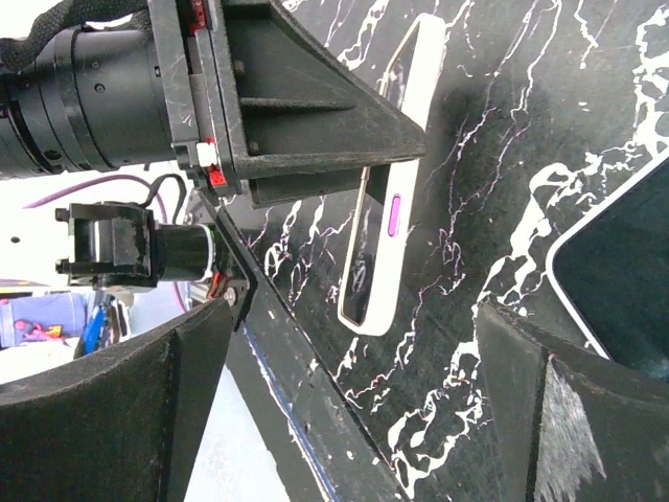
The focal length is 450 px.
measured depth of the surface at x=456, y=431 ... 25 cm.
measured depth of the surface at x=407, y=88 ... 20 cm.
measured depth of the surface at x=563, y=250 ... 19 cm.
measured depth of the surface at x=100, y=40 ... 19 cm.
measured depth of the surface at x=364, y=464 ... 32 cm.
